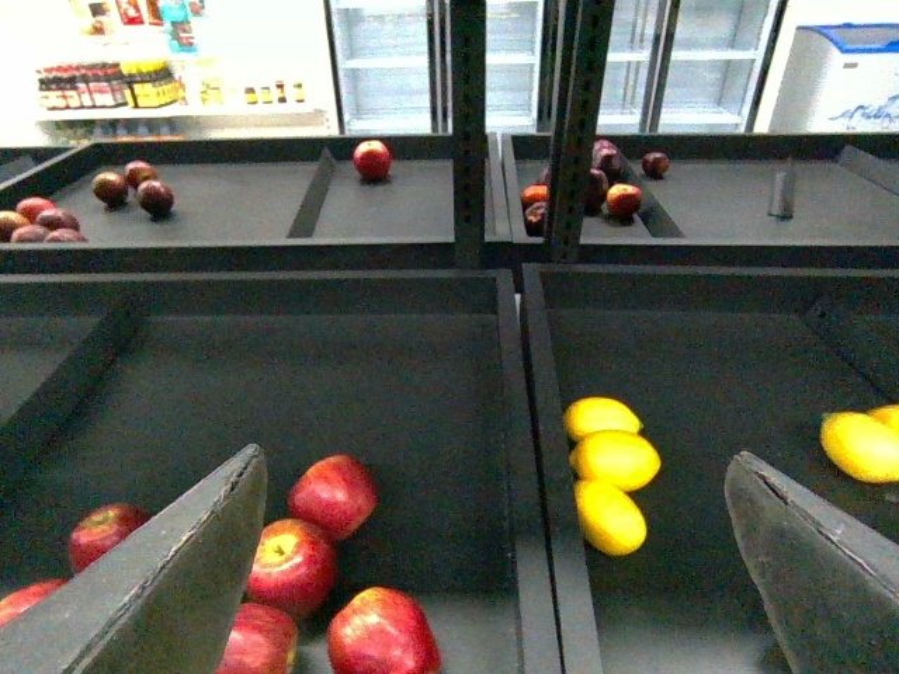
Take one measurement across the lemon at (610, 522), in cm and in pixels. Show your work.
Actual size ≈ 6.7 cm
Edges: (610, 485), (610, 555)
Size in the image = 555 - 485 = 70 px
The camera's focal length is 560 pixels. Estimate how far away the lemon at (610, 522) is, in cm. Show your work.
Depth = focal length · actual size / size in the image = 560 · 6.7 / 70 = 53.6 cm
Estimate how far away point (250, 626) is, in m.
0.41
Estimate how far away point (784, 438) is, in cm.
65.8
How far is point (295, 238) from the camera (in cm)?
108.4
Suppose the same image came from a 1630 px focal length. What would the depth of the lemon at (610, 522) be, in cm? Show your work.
Depth = focal length · actual size / size in the image = 1630 · 6.7 / 70 = 156.0 cm
